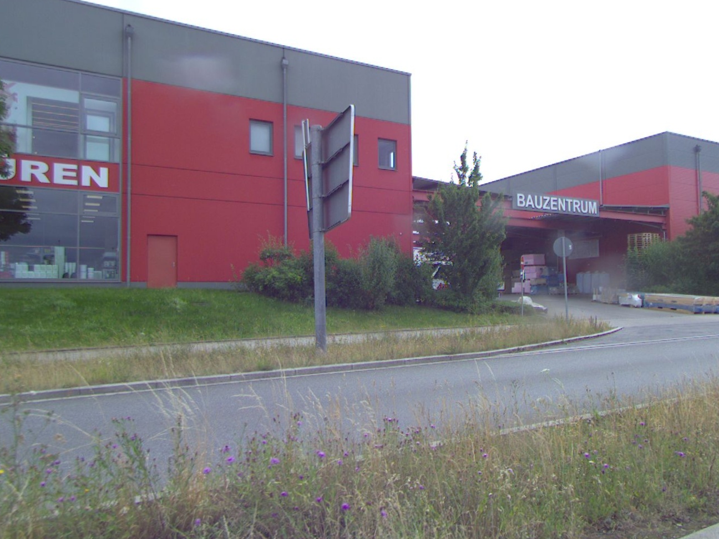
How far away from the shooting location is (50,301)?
16.5 meters

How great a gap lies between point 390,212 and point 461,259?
6650 mm

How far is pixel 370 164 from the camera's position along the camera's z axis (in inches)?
1078

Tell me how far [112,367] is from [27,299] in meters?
8.54

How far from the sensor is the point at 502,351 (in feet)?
36.8

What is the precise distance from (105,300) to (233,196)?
825 cm

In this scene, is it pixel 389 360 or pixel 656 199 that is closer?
pixel 389 360

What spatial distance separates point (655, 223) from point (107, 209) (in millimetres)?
36205

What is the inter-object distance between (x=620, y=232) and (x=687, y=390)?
4035 centimetres

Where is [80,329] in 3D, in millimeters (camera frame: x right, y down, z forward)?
(-7387, 1537, 14366)

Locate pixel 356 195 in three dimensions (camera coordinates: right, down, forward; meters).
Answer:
(-0.17, -3.49, 26.90)

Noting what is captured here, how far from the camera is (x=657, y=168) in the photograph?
39.6 metres

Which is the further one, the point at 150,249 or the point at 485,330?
the point at 150,249

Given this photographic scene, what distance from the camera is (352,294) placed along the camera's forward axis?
21.1 meters

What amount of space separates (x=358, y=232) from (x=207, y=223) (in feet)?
24.2

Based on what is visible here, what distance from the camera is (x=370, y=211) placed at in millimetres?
27227

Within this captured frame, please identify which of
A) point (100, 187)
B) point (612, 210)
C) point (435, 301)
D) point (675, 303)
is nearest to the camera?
point (100, 187)

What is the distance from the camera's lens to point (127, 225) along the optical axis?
21.7 metres

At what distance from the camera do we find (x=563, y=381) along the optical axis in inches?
322

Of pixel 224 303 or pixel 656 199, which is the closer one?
pixel 224 303

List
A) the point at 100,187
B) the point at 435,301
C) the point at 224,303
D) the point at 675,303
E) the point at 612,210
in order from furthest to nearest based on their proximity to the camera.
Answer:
the point at 612,210 > the point at 675,303 > the point at 435,301 > the point at 100,187 > the point at 224,303

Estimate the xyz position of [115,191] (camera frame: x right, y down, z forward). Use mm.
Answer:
(-9741, -3004, 21678)

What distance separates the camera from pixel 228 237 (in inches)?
934
